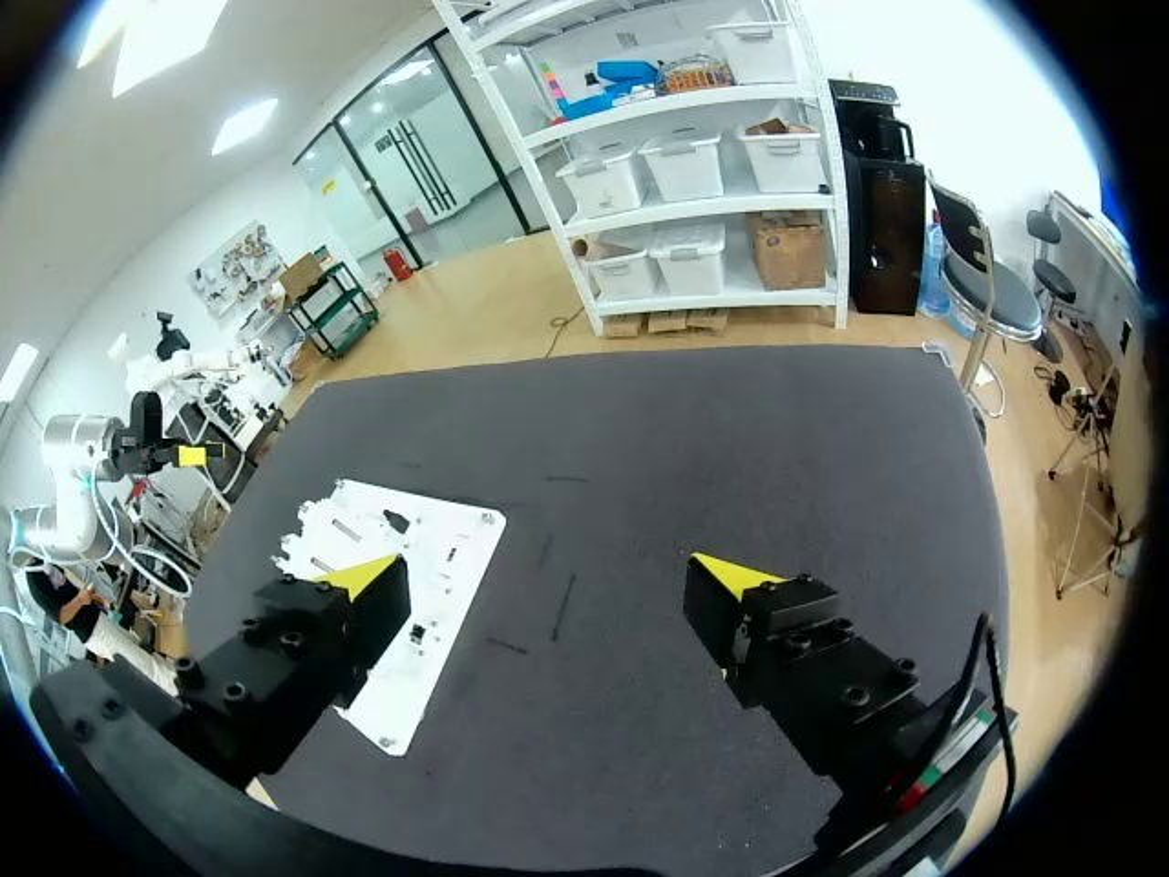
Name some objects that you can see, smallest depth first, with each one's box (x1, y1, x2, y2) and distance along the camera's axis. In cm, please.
- white plastic panel: [274, 481, 506, 756], 34.5 cm
- white plastic bin: [738, 126, 826, 194], 85.6 cm
- white plastic bin: [639, 126, 723, 201], 99.8 cm
- white metal shelf: [564, 177, 835, 236], 101.0 cm
- brown cardboard box: [747, 210, 826, 291], 109.2 cm
- white plastic bin: [557, 143, 645, 217], 112.9 cm
- white plastic bin: [650, 221, 725, 296], 126.1 cm
- white metal shelf: [595, 259, 837, 316], 131.4 cm
- white plastic bin: [583, 228, 659, 301], 140.5 cm
- brown cardboard box: [687, 309, 729, 331], 144.9 cm
- brown cardboard box: [603, 314, 643, 338], 163.5 cm
- brown cardboard box: [279, 254, 323, 301], 252.9 cm
- red fire extinguisher: [384, 248, 413, 281], 325.6 cm

